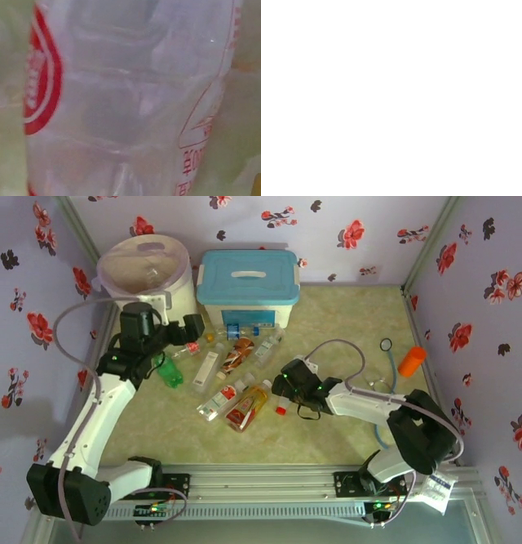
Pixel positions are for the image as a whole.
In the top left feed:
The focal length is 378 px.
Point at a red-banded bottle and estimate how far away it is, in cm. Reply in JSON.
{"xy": [137, 40], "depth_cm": 8.3}
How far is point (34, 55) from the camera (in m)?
0.09
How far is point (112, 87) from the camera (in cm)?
8.4
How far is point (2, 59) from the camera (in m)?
0.15
